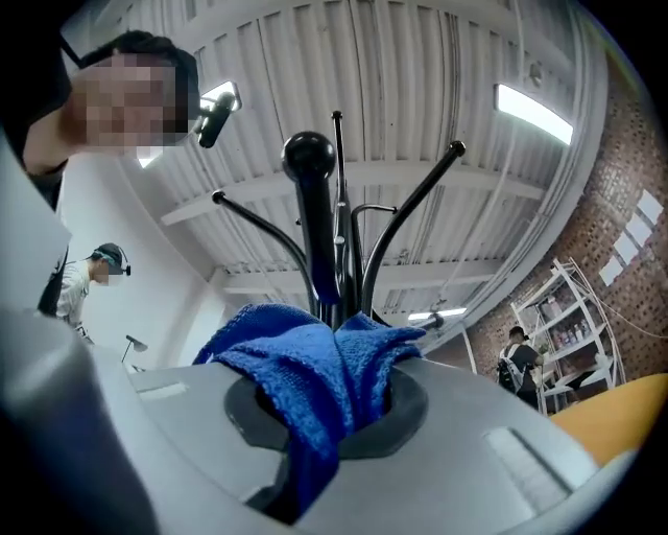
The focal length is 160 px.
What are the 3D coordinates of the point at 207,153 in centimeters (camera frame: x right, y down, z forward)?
(-145.5, -129.9, 133.3)

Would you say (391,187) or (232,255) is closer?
(391,187)

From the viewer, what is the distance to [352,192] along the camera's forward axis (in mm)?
1734

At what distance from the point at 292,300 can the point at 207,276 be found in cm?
192.5

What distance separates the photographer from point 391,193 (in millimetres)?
1707

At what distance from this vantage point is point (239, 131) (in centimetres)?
121.6

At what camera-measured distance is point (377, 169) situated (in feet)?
4.27

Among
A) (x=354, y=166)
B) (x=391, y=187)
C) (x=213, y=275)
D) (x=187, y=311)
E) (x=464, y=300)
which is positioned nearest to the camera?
(x=354, y=166)

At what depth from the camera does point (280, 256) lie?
2604 millimetres

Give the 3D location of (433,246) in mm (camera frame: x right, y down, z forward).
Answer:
(1646, -279, 2256)

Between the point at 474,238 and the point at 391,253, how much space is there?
1.31 meters

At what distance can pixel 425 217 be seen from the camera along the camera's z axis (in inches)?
75.18

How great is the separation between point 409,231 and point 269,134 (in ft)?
6.93

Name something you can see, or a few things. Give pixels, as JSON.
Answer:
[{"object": "blue cloth", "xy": [303, 382]}]

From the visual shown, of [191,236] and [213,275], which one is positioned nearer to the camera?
[191,236]

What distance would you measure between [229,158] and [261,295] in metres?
3.04

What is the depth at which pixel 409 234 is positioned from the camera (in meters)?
2.13

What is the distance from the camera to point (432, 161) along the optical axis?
1356mm
